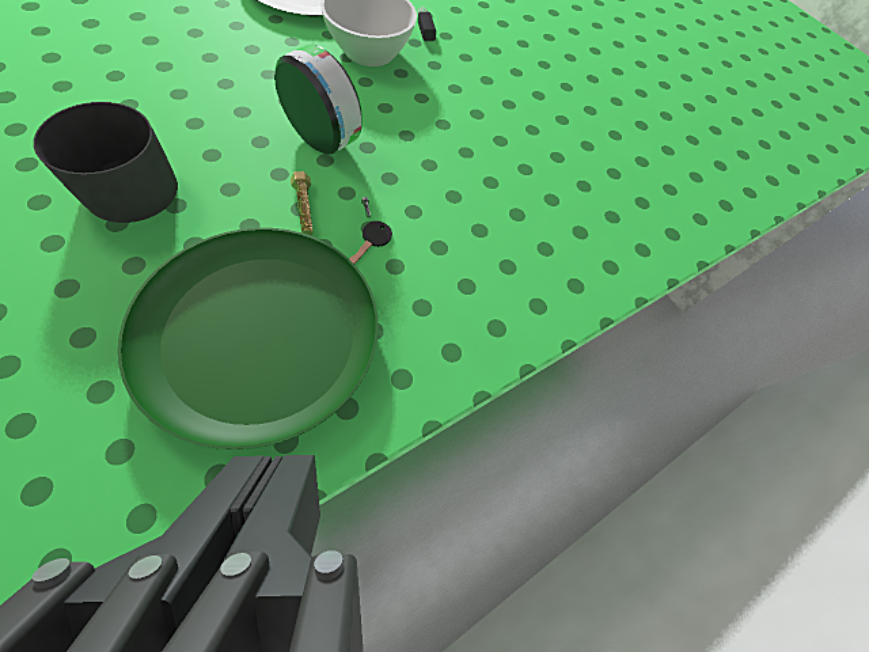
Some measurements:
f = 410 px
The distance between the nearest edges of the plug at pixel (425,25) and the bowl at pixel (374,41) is 0.03 metres.
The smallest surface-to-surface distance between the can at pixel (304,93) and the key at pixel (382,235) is 0.08 metres.
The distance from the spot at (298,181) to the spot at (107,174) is 0.14 metres.
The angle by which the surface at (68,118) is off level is 89°.
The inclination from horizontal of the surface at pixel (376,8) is 64°.
